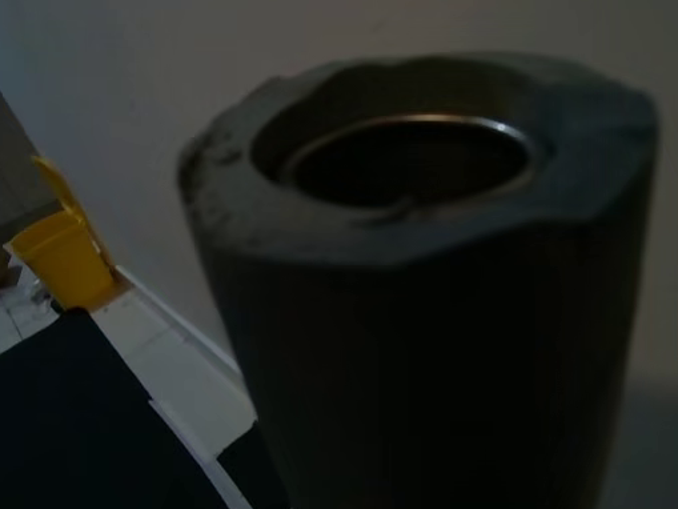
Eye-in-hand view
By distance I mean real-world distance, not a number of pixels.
- How far from the point at 518,457 is the point at 201,216?
- 0.054 m
- Could you estimate how far the point at 562,188 is from the camera?
- 0.100 m
- Is the separation between the point at 201,216 and the camera under 0.03 m?
- no
- What distance is there between the point at 442,265 and the point at 196,193?
- 0.035 m
- Tell me the distance from the camera to the point at 442,265.
- 0.058 m
- depth of the point at 241,339
- 0.070 m
